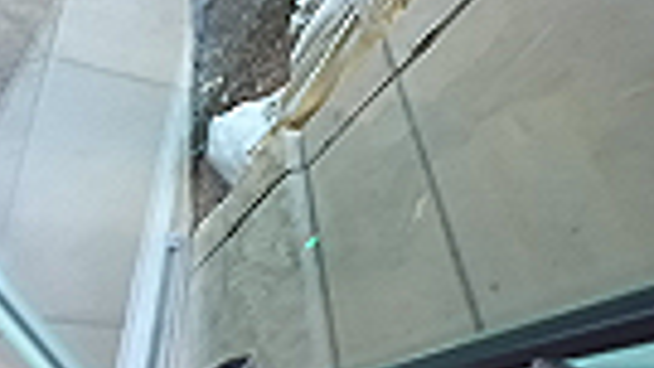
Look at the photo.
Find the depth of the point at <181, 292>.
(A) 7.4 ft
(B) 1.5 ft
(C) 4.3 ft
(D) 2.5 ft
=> (C) 4.3 ft
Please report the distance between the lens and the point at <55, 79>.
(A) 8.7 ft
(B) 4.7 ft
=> (B) 4.7 ft
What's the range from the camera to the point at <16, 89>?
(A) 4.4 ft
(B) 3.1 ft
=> (A) 4.4 ft
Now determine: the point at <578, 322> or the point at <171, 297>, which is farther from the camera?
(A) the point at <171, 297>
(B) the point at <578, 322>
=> (A) the point at <171, 297>
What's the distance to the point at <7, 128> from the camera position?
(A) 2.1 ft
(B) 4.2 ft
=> (B) 4.2 ft
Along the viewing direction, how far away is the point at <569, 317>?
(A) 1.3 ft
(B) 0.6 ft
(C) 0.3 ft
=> (A) 1.3 ft
